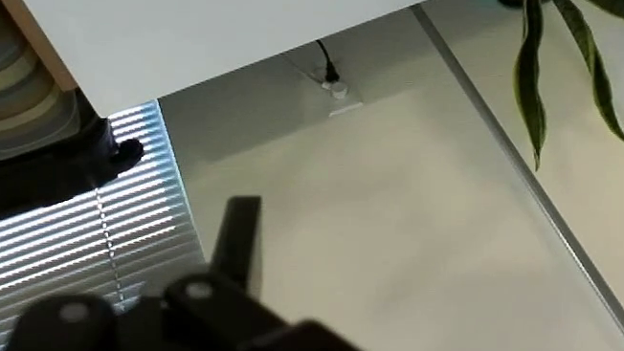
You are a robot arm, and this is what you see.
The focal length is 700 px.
In the actual world, point x=336, y=345 is how far from point x=196, y=282, in metres? Leave out the unit.
0.031
How much distance separates the camera from point x=387, y=138, in metres? Leave out the unit.
1.309
Please report the distance between the lens and point x=44, y=32. Give it in metres. Leave out the unit.
0.758
Tell me how far into the scene point x=336, y=345 sits, measured from the camera. Give it in metres. Leave out the unit.
0.095
How far away from the viewer does point x=196, y=282 sit, in metres? Leave out the unit.
0.116
Report the point-to-point distance between point x=211, y=41 and point x=44, y=32. Give it in metres. Leave out the unit.
0.185
